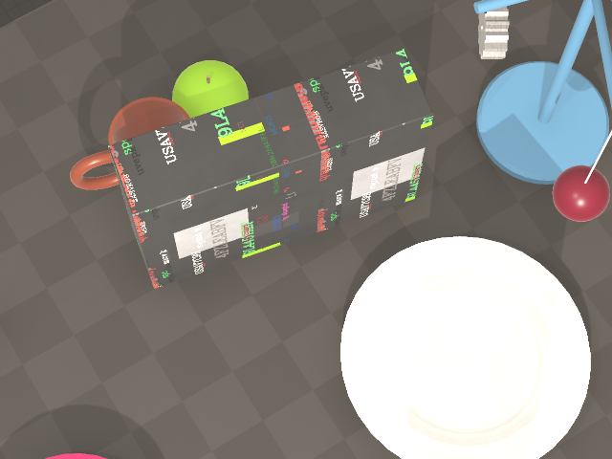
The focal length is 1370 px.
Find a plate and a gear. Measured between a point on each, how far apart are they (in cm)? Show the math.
Plate: pixel (465, 353), depth: about 106.5 cm
Gear: pixel (493, 33), depth: about 91.2 cm
Difference in the image plane: about 22.7 cm
Depth difference = 106.5 - 91.2 = 15.3 cm
Straight-line distance = sqrt(difference in the image plane^2 + depth difference^2) = sqrt(22.7^2 + 15.3^2) = 27.4 cm
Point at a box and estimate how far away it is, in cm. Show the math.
Location: (274, 166)
Edge pixels: (129, 217), (432, 116)
Apparent span = sqrt((432 - 129)^2 + (217 - 116)^2) = 319 px
Actual span: about 22.5 cm
Distance from the camera = focal length * actual span / apparent span = 1370 * 22.5 / 319 = 96.6 cm
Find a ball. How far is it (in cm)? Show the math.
Location: (580, 193)
Edge pixels: (581, 165), (581, 221)
Apparent span = 221 - 165 = 56 px
Actual span: about 4.0 cm
Distance from the camera = focal length * actual span / apparent span = 1370 * 4.0 / 56 = 97.9 cm
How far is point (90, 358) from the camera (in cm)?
106.4
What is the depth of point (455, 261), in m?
1.083
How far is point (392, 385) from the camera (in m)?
1.052
